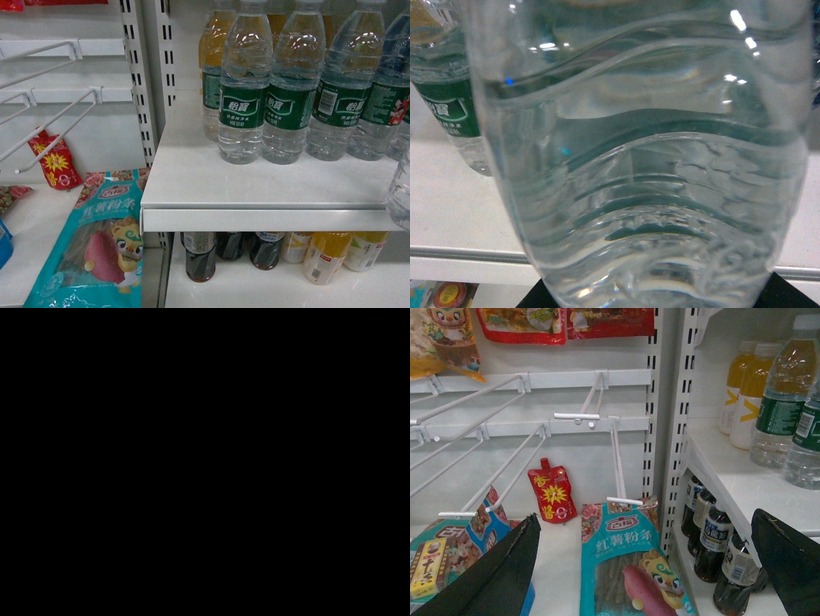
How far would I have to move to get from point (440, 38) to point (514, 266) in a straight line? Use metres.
0.185 m.

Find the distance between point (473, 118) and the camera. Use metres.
0.200 m.

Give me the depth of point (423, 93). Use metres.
0.195 m.

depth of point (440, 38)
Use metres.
0.170 m.

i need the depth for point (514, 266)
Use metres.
0.222 m.

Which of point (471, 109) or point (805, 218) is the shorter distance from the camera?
Point (471, 109).

